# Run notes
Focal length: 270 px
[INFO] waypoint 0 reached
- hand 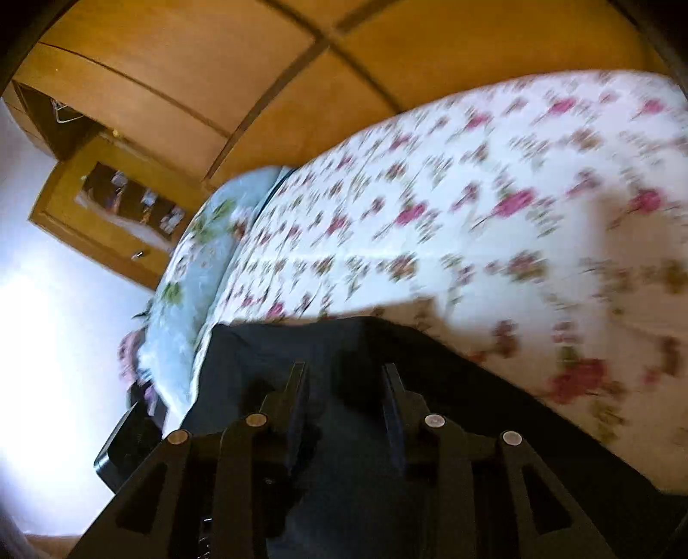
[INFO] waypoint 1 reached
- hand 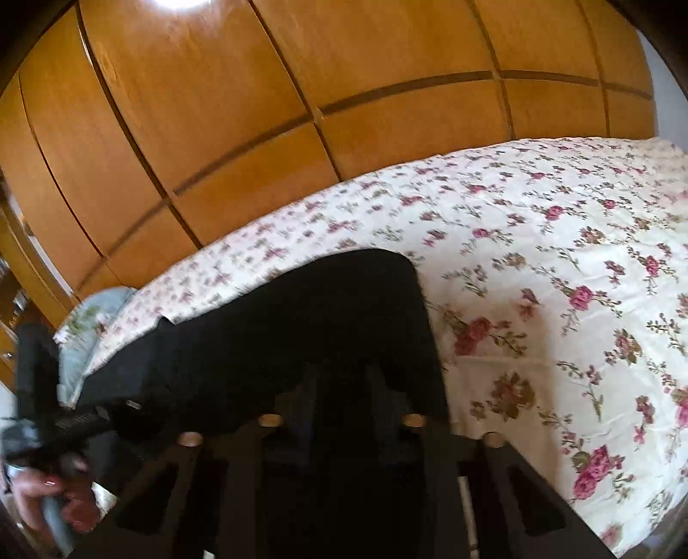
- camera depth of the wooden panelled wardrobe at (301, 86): 14.1 inches.
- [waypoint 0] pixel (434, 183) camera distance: 8.7 inches.
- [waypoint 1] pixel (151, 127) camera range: 14.6 inches.
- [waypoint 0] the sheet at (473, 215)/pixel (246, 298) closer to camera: The sheet at (473, 215).
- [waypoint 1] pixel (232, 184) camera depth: 19.1 inches.
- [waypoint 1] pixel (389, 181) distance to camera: 15.1 inches.
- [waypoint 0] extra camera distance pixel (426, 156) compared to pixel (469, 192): 2.2 inches.
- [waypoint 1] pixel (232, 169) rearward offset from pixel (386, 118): 2.5 inches.
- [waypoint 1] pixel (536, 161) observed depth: 11.1 inches.
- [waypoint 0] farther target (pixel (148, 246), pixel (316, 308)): Pixel (148, 246).
